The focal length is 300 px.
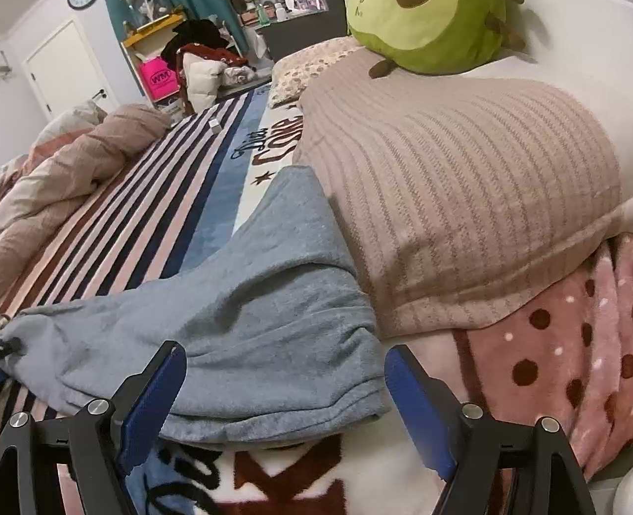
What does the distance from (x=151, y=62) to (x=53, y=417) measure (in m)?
2.88

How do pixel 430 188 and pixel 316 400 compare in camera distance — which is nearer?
pixel 316 400

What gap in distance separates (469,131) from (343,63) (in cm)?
47.5

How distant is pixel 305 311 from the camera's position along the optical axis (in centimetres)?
15.7

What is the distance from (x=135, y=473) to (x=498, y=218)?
32.1 centimetres

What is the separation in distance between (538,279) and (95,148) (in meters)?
1.07

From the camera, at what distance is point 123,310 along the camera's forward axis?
28.4cm

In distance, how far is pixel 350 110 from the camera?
0.38 metres

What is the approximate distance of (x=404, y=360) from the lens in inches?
3.99

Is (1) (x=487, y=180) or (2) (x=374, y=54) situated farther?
(2) (x=374, y=54)

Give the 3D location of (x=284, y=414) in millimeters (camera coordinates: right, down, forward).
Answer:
(-15, 82, 144)

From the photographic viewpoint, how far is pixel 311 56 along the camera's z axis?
98.2 cm

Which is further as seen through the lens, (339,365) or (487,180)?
(487,180)

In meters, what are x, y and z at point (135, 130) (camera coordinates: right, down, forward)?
(-0.629, -0.461, 0.877)

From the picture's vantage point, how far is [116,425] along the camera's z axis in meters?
0.06

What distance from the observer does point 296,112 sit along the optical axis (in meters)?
0.68

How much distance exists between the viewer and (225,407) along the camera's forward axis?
15.2 cm

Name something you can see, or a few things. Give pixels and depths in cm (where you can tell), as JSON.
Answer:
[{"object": "polka-dot blanket", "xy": [586, 350]}, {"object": "striped blanket", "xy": [151, 206], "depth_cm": 53.5}, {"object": "bunched duvet", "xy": [42, 196], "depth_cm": 60.7}, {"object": "ribbed beige pillow", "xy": [462, 206], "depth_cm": 17.8}]
